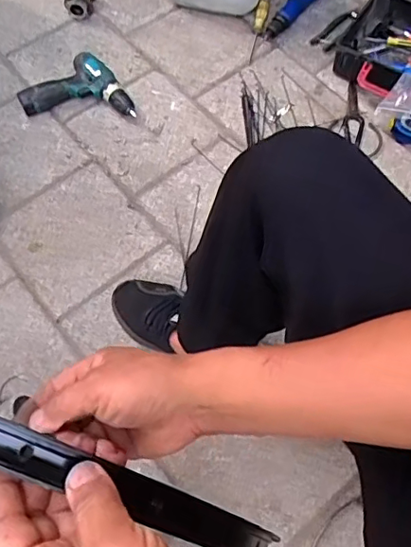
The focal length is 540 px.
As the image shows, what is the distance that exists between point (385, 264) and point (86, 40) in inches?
37.54

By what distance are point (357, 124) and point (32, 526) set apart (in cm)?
97.6

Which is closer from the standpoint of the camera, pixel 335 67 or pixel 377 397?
pixel 377 397

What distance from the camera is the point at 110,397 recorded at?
0.407 m

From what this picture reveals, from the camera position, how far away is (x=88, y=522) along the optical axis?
302mm

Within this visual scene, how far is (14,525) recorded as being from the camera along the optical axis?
316 mm

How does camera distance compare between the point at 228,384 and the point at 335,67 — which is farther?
the point at 335,67

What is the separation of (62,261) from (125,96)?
0.368 m

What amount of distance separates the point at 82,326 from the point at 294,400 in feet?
1.994

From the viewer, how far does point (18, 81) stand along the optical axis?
45.40 inches

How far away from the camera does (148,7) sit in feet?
4.045

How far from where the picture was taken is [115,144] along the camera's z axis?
3.590 ft

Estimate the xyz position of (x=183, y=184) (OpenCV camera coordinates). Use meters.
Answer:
(-0.044, -0.177, 1.059)

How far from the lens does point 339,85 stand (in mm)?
1141

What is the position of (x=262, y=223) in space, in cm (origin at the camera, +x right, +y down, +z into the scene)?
(5.4, -4.7, 50.7)

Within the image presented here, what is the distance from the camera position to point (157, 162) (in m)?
1.081

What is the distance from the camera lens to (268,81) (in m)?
1.152

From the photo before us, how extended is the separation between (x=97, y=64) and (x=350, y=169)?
78.4cm

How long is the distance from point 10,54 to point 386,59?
830mm

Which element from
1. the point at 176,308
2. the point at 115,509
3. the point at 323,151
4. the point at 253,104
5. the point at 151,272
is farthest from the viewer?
the point at 253,104

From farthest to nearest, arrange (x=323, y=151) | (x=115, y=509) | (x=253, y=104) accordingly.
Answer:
(x=253, y=104) > (x=323, y=151) > (x=115, y=509)

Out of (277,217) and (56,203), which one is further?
(56,203)

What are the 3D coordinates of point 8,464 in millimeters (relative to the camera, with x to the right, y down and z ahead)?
(-117, 113, 335)
